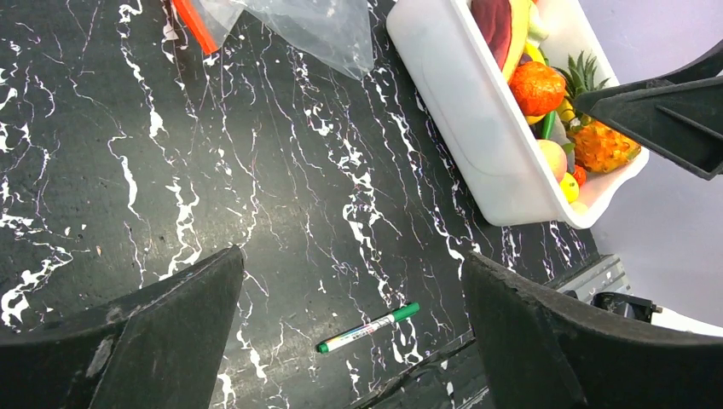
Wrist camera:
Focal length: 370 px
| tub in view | Yes. |
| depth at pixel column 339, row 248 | 17.3 in. |
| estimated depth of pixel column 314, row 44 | 19.2 in. |
